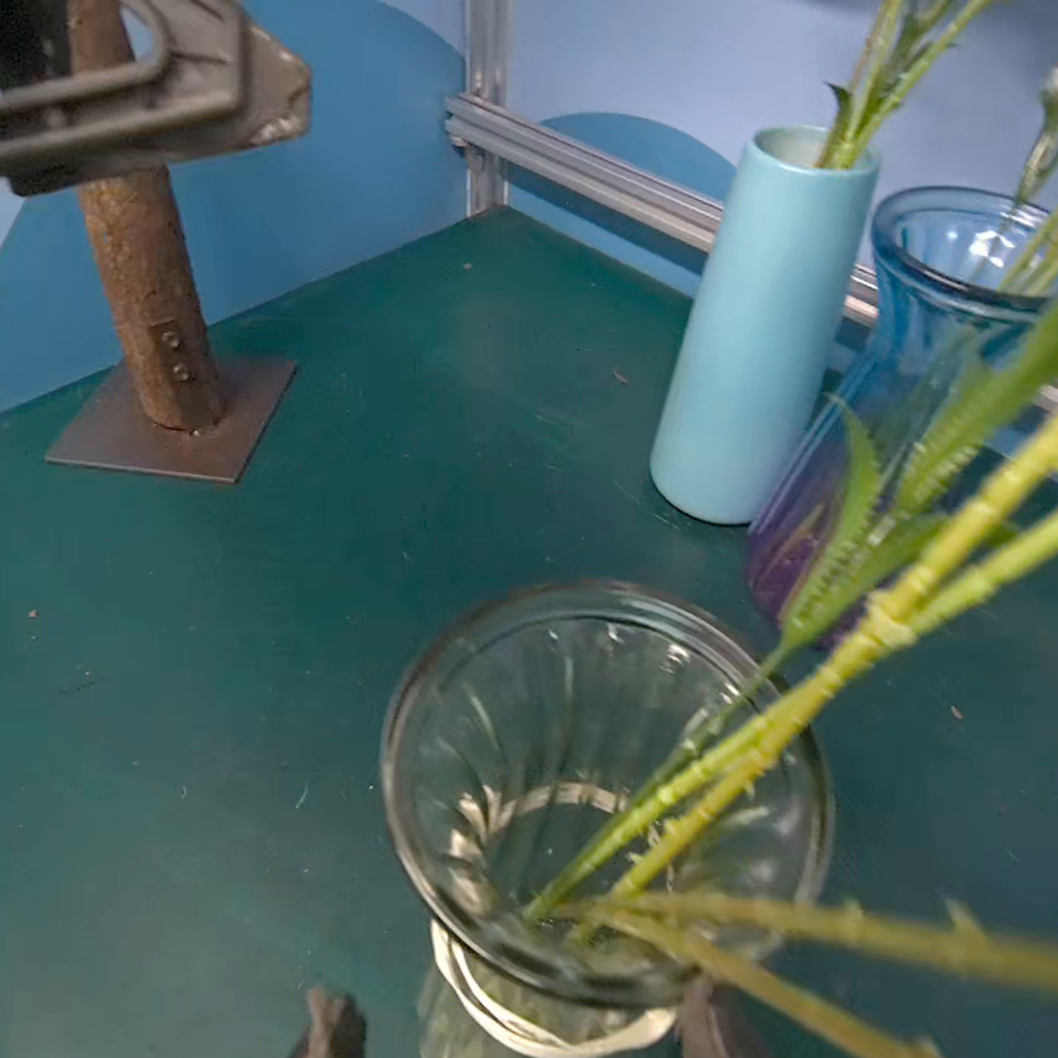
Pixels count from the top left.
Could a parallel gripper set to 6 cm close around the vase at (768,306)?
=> no
